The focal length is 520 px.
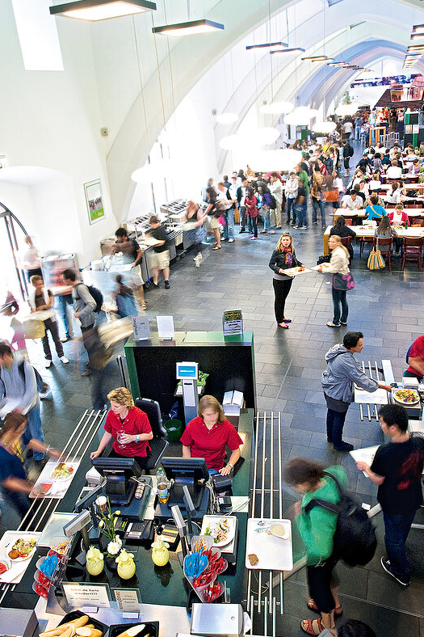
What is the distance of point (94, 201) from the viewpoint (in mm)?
11549

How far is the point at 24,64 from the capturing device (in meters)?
8.95

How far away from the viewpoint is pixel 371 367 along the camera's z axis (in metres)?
6.79

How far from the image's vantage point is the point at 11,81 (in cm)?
866

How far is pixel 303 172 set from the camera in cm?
1463

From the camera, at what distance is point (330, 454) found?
5566mm

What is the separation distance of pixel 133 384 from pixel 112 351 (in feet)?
3.31

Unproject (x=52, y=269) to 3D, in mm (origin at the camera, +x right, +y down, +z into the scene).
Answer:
(-3238, -999, 10554)

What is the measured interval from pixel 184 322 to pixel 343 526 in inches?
237

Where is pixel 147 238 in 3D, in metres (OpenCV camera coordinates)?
(-1.39, -1.72, 11.19)

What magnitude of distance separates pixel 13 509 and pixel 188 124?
13871 mm

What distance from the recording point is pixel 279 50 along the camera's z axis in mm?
12131

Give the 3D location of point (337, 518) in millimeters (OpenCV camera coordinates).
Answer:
(773, 1225, 3319)

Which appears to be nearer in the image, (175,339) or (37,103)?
(175,339)

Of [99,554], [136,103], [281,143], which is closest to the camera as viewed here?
[99,554]

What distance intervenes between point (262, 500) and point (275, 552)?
750mm

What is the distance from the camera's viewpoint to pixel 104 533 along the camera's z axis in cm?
375

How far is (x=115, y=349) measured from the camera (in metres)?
7.59

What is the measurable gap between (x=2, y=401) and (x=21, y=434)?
0.47m

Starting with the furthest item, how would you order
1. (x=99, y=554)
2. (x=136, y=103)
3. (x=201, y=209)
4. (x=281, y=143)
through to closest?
1. (x=281, y=143)
2. (x=201, y=209)
3. (x=136, y=103)
4. (x=99, y=554)

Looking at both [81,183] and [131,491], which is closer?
[131,491]

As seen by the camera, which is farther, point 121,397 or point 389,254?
point 389,254

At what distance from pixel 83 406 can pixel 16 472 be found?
2079mm
